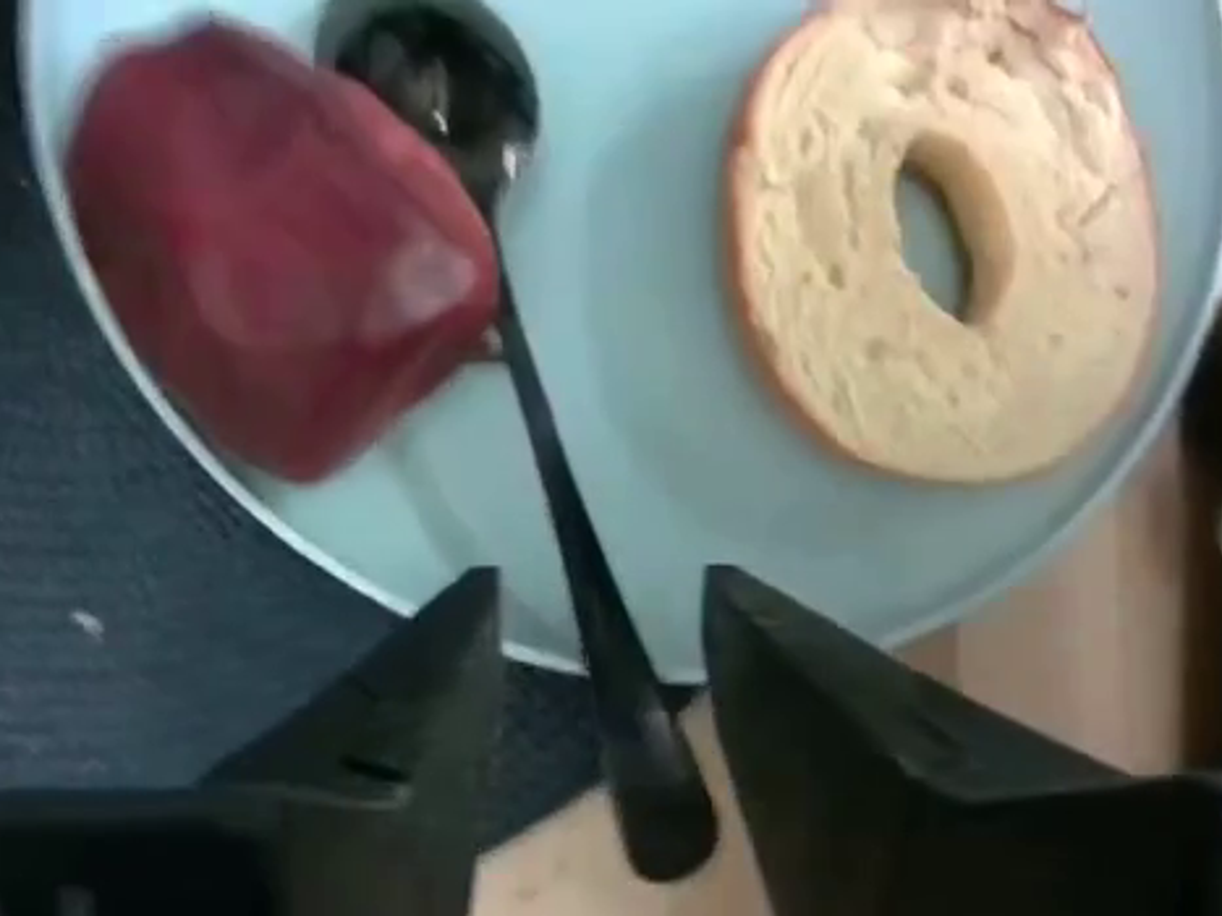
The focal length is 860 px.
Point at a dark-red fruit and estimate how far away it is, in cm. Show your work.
Position in the image: (273, 249)
Edges: (115, 54), (415, 400)
Apparent span = sqrt((415 - 115)**2 + (400 - 54)**2) = 458 px
Physical span ~ 6.9 cm
Depth = focal length * physical span / apparent span = 860 * 6.9 / 458 = 13.0 cm
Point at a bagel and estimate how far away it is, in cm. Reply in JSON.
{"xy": [940, 242], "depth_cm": 18.7}
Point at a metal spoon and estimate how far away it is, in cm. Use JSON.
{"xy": [545, 448], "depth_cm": 17.3}
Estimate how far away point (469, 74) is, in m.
0.163
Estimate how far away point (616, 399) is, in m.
0.185
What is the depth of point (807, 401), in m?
0.172
